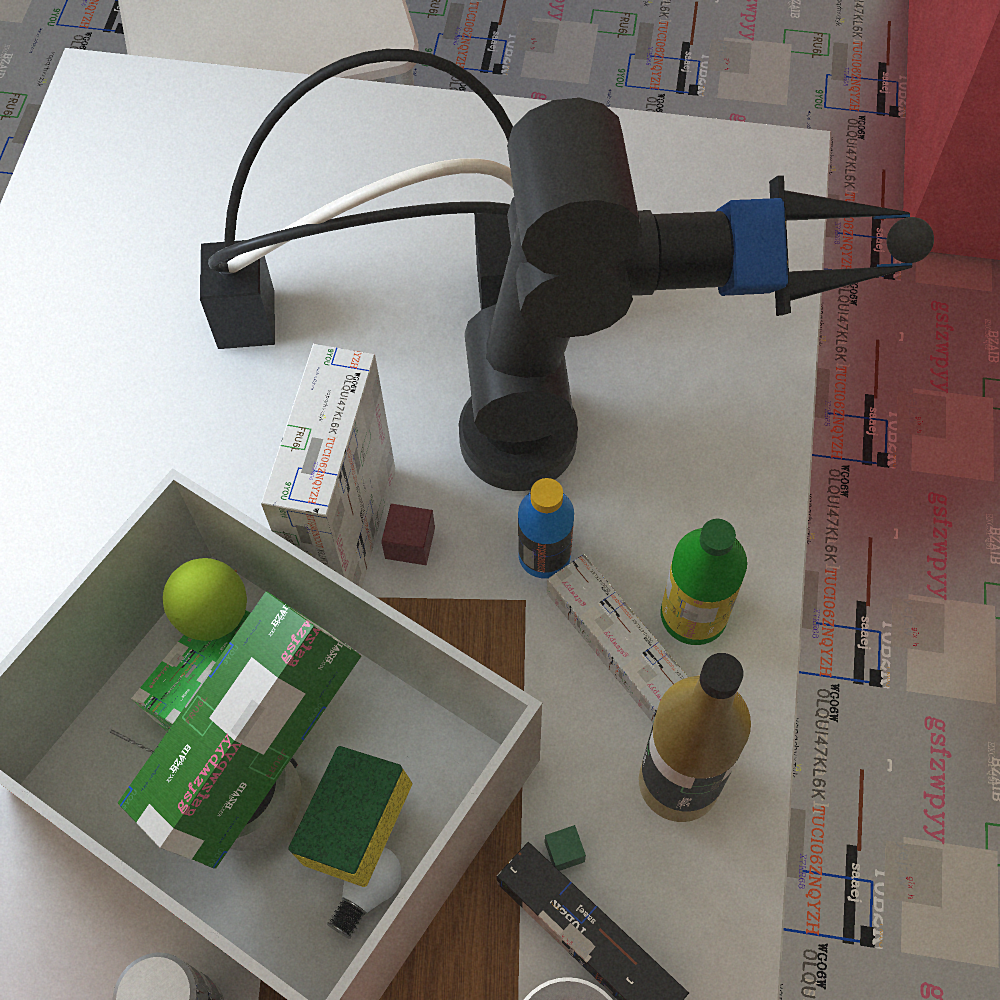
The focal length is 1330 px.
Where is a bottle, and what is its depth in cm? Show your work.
Position in the image: (545, 529)
Edge pixels: (518, 528), (572, 528)
Size in pixels = 572 - 518 = 54 px
Actual size ≈ 5.1 cm
Depth = focal length · actual size / size in pixels = 1330 · 5.1 / 54 = 125.6 cm
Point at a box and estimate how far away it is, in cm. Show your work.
Position in the image: (333, 463)
Edge pixels: (309, 554), (365, 353)
Size in pixels = √((365 - 309)² + (554 - 353)²) = 209 px
Actual size ≈ 18.7 cm
Depth = focal length · actual size / size in pixels = 1330 · 18.7 / 209 = 119.0 cm
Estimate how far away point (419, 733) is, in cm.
126.1
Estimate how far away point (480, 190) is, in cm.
156.2
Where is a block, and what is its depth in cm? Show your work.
Position in the image: (408, 534)
Edge pixels: (403, 561), (412, 507)
Size in pixels = √((412 - 403)² + (561 - 507)²) = 55 px
Actual size ≈ 5.6 cm
Depth = focal length · actual size / size in pixels = 1330 · 5.6 / 55 = 135.4 cm
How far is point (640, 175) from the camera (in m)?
1.569
